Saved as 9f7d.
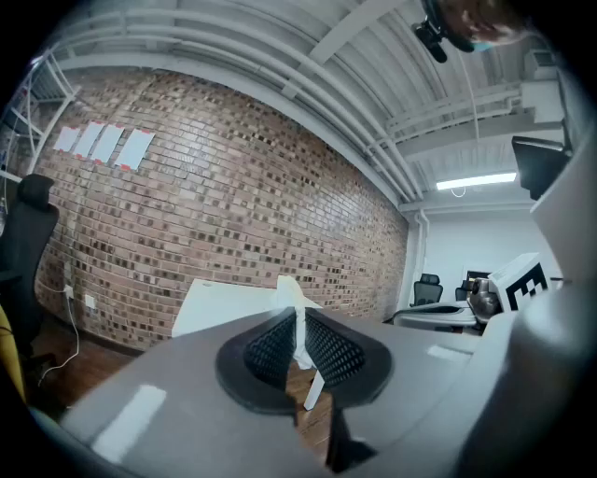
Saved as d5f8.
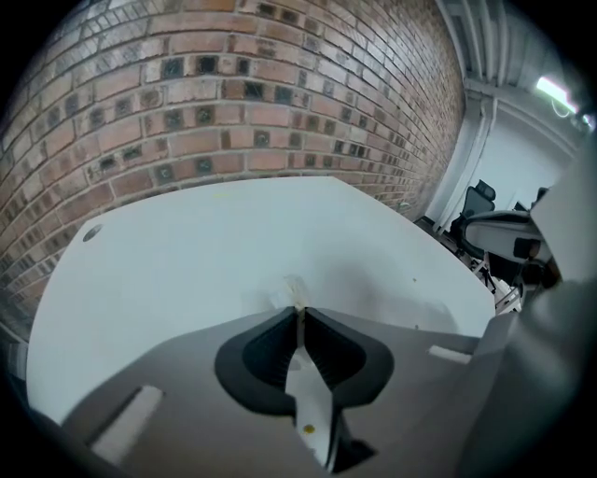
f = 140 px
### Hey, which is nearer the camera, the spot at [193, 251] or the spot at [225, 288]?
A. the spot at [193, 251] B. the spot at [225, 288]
B

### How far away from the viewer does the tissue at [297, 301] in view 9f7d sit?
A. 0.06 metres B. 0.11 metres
B

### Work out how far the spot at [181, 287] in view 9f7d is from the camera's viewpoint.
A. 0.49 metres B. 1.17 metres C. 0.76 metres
C

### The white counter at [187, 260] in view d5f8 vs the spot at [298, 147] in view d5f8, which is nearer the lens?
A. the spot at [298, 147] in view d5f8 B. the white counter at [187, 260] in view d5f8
B

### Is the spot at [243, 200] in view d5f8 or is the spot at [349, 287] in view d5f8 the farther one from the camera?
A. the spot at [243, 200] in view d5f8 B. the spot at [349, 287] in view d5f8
A

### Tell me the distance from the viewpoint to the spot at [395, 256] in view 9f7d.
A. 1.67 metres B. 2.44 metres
B

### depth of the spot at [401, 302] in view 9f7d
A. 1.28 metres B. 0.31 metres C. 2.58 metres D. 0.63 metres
C

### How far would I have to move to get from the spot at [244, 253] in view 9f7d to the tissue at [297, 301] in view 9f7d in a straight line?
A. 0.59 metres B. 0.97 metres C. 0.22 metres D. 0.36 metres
B

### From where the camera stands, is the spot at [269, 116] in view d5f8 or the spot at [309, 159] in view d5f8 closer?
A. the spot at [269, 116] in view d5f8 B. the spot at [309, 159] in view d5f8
A

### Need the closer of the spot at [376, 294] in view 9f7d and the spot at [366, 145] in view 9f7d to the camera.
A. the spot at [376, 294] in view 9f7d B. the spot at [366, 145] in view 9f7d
B

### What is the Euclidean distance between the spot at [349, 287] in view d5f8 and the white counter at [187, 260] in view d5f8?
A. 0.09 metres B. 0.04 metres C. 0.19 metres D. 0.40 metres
C

